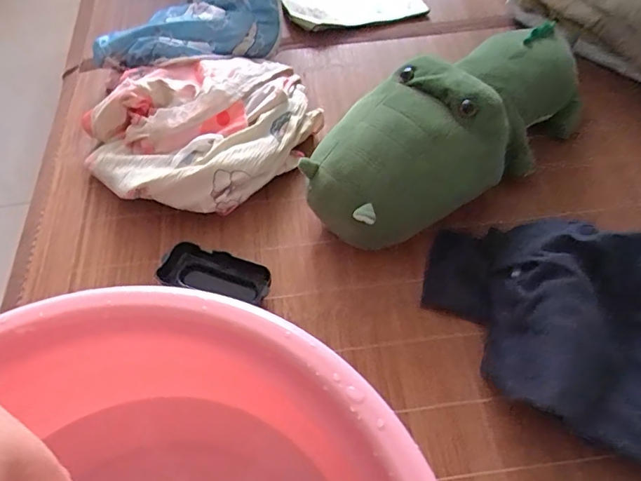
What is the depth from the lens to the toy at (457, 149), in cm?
53.5
